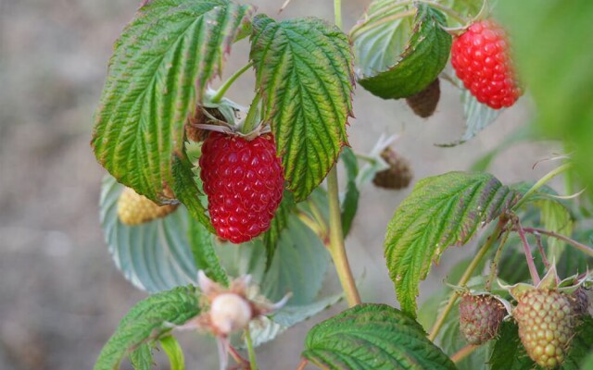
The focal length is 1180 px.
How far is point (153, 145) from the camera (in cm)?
25.2
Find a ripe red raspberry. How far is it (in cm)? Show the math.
Location: (241, 184)
Endpoints: (237, 136), (246, 240)
Span in pixels = √((246 − 237)² + (240 − 136)²) = 104 px
True span ≈ 2.5 cm
Distance = focal length × true span ÷ span in pixels = 1180 × 2.5 ÷ 104 = 28.4 cm
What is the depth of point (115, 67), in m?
0.254
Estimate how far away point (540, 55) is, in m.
0.161
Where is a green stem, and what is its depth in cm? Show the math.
Location: (338, 241)
Endpoints: (331, 169), (351, 306)
Span in pixels = √((351 − 331)² + (306 − 169)²) = 138 px
True span ≈ 3.5 cm
Distance = focal length × true span ÷ span in pixels = 1180 × 3.5 ÷ 138 = 29.9 cm
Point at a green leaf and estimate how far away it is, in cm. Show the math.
Location: (304, 94)
Endpoints: (295, 20), (311, 191)
Span in pixels = √((311 − 295)² + (191 − 20)²) = 172 px
True span ≈ 3.8 cm
Distance = focal length × true span ÷ span in pixels = 1180 × 3.8 ÷ 172 = 26.1 cm
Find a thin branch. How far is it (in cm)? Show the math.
Location: (527, 252)
Endpoints: (516, 217), (536, 284)
Span in pixels = √((536 − 516)² + (284 − 217)²) = 70 px
True span ≈ 1.6 cm
Distance = focal length × true span ÷ span in pixels = 1180 × 1.6 ÷ 70 = 27.0 cm
